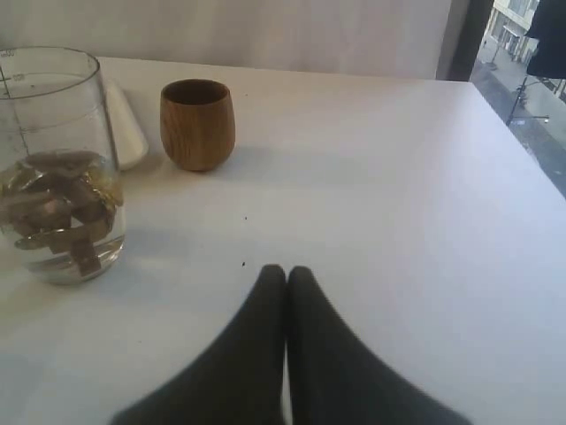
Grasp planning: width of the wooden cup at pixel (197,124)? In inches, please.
Approximately 2.9 inches

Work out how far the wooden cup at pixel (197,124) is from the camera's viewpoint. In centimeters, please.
Approximately 41.9 centimeters

